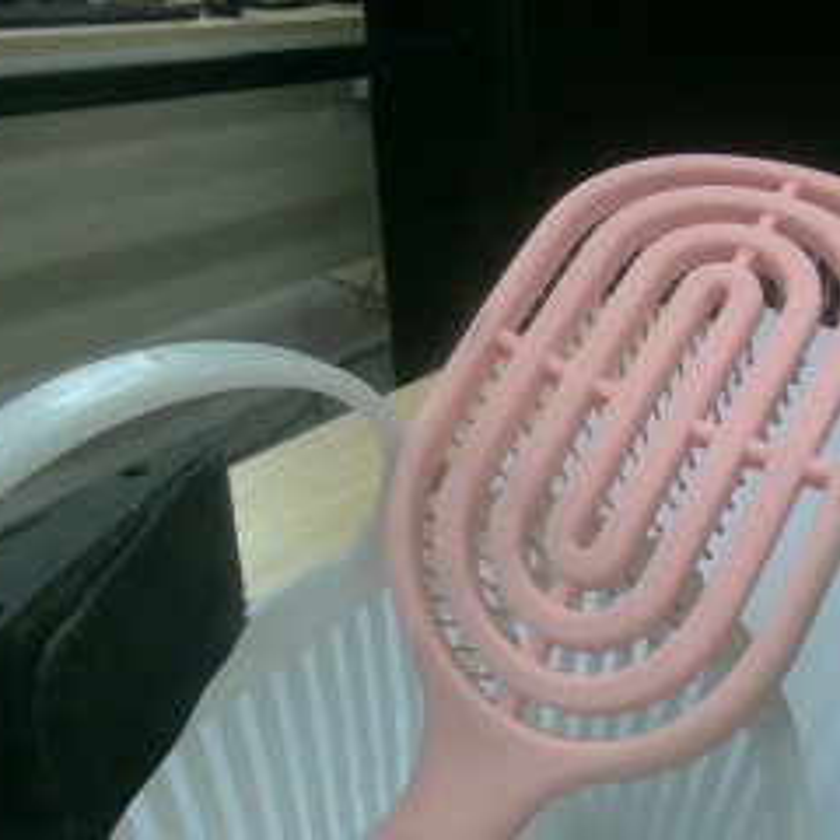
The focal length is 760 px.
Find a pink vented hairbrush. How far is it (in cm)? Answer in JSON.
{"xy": [642, 421], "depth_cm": 11.6}
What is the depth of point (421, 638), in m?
0.117
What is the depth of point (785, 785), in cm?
10.3
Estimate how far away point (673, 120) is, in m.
1.025
